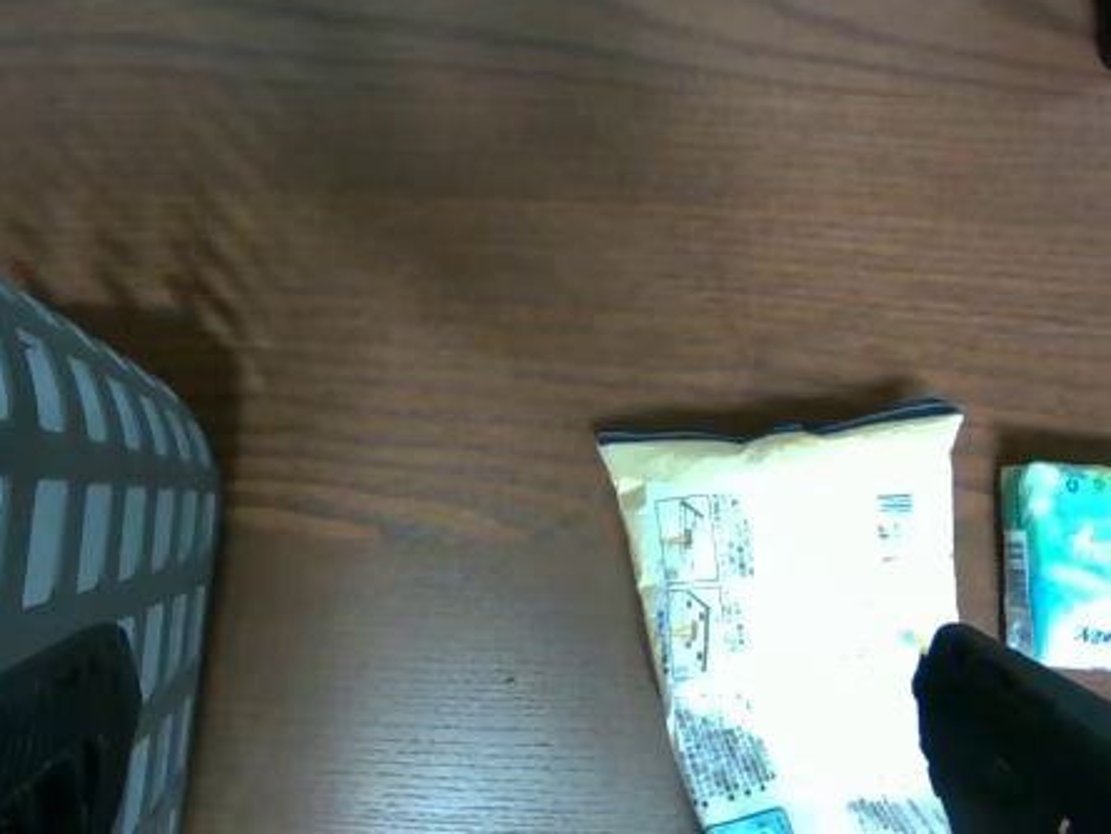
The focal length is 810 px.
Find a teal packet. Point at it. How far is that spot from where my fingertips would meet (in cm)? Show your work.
Where the fingertips would meet: pixel (512, 673), depth ≈ 9.5 cm
Teal packet: pixel (1089, 585), depth ≈ 29.1 cm
Forward = object depth - fingertip depth = 29.1 - 9.5 = 19.6 cm
Right of the fingertips ≈ 20.8 cm
Down from the fingertips ≈ 3.9 cm
Total distance = √(forward² + right² + down²) = √(19.6² + 20.8² + 3.9²) = 28.8 cm
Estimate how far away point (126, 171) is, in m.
0.34
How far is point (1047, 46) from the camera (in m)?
0.35
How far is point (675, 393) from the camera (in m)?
0.33
